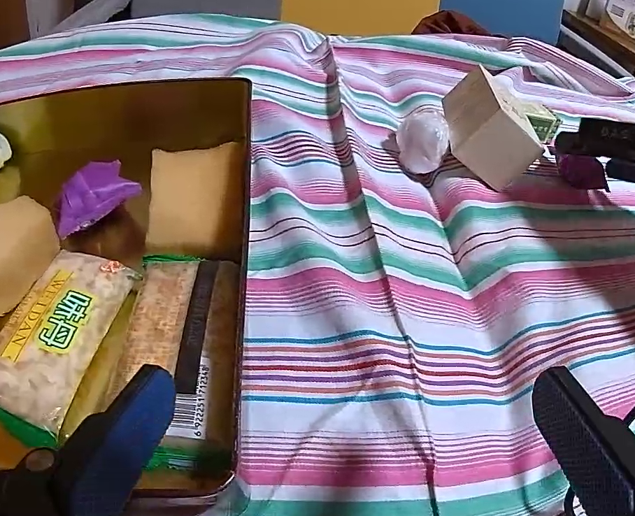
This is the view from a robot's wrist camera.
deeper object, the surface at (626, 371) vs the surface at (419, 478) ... The surface at (626, 371)
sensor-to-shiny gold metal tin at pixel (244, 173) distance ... 21.9 centimetres
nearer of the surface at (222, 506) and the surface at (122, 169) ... The surface at (222, 506)
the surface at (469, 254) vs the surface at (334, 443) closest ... The surface at (334, 443)
